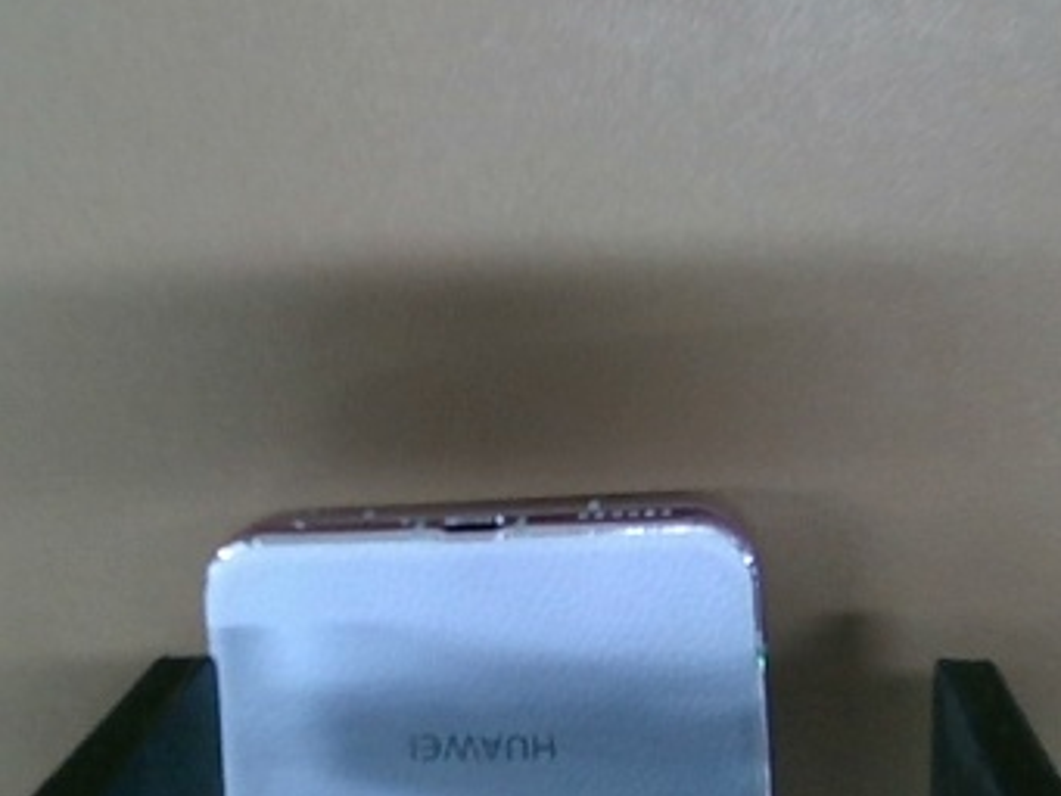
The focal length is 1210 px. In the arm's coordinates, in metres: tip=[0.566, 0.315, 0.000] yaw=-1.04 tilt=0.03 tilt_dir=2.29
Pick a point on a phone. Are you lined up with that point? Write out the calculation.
Phone: at (496, 707)
Where the gripper would land: (578, 686)
Error right in the picture ~ -0.010 m
Error up in the picture ~ 0.000 m
Picture right, in the arm's axes = (cos(yaw), sin(yaw)) = (cos(-1.04), sin(-1.04)) = (0.506, -0.862)
Picture up, in the arm's axes = (-sin(yaw), cos(yaw)) = (0.862, 0.506)
Move = error right * picture right + error up * picture up = -0.010 * (0.506, -0.862) + 0.000 * (0.862, 0.506) = (-0.005, 0.009) m
Goal = tip + move = (0.566, 0.315) + (-0.005, 0.009) = (0.561, 0.324) m
Distance to move = sqrt((-0.005)**2 + 0.009**2) = 0.010 m
Lined up (within 0.02 m)? 0.010 < 0.02, so yes
